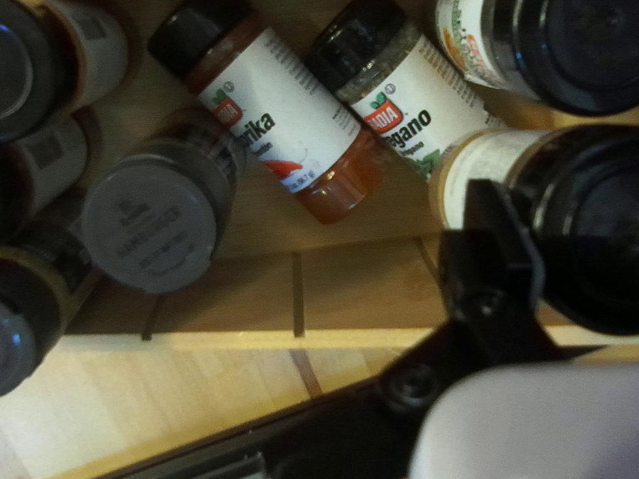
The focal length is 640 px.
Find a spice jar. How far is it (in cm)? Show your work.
Pixel: (216, 46)
Opposite edges: (179, 5), (362, 198)
Size in the image = √((362 − 179)² + (198 − 5)²) = 266 px
Real size ≈ 10.8 cm
Distance = focal length × real size / size in the image = 640 × 10.8 / 266 = 26.0 cm
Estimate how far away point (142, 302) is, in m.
0.28
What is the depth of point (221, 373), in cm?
35.2
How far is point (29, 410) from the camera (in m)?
0.35
